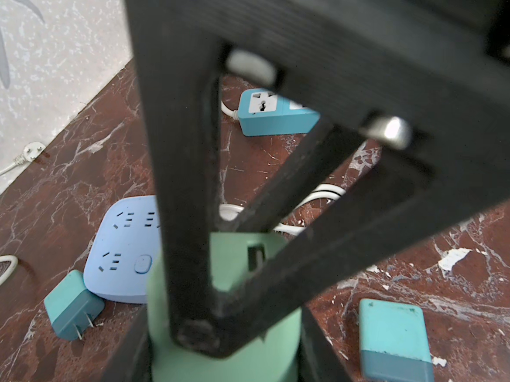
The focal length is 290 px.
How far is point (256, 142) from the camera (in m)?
0.37
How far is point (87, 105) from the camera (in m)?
0.53
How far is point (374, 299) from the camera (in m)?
0.24
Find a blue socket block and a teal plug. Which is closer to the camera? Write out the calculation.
Blue socket block: at (396, 360), depth ≈ 19.2 cm
Teal plug: at (73, 306), depth ≈ 27.9 cm
Depths: 19.2 < 27.9
Closer to the camera: blue socket block
